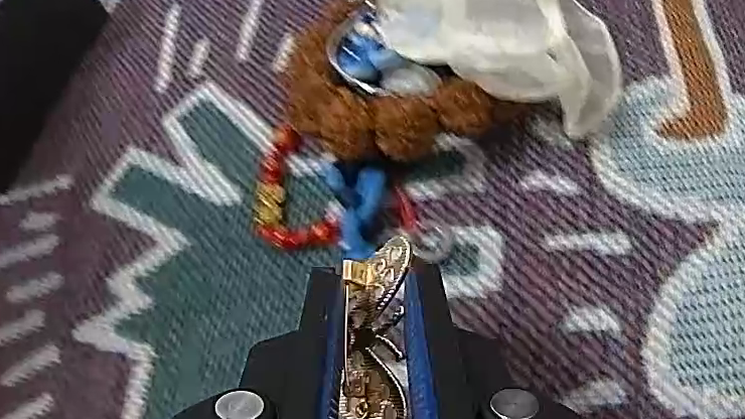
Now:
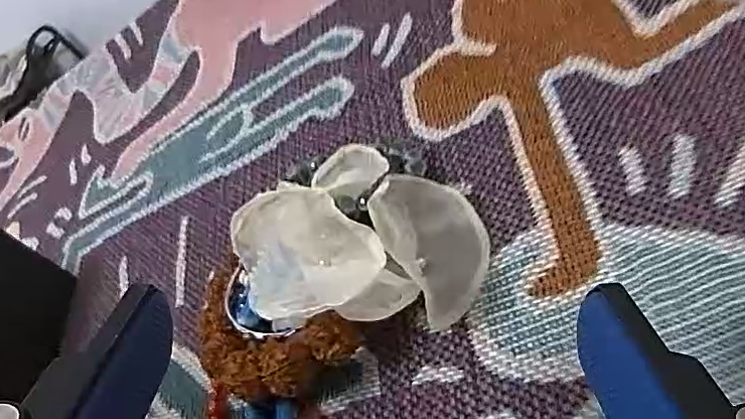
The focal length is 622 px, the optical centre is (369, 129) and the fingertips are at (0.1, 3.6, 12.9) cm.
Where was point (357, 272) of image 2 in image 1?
[509, 49]
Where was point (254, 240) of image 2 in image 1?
out of view
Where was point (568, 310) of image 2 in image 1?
[692, 155]
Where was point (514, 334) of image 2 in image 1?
[637, 164]
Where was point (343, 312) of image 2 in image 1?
[484, 85]
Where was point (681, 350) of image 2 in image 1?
out of view
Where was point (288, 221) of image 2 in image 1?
out of view
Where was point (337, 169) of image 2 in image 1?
out of view
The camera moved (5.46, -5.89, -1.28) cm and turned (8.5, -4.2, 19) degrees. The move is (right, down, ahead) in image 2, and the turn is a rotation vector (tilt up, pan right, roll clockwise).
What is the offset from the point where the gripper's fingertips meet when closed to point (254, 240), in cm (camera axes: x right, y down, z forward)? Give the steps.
In image 1: out of view, so can't triangulate
Depth ≈ 21.0 cm
Right of the camera = (x - centre x) · depth / focal length = (254 - 369) · 21.0 / 622 = -3.9 cm
Down from the camera = (y - centre y) · depth / focal length = (240 - 129) · 21.0 / 622 = 3.7 cm
From the fingertips = (right, down, depth) - fingertips = (-3.9, 3.7, 21.0) - (0.1, 3.6, 12.9) = (-4.0, 0.1, 8.1) cm
Between the fingers? no
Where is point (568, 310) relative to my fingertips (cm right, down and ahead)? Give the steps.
In image 1: (692, 155)
Lens distortion: too large to triangulate
Depth ≈ 18.2 cm
Right of the camera ≈ 6.2 cm
Down from the camera ≈ 5.7 cm
From the fingertips = (right, down, depth) - fingertips = (6.2, 5.7, 18.2) - (0.1, 3.6, 12.9) = (6.1, 2.1, 5.3) cm
Between the fingers? no
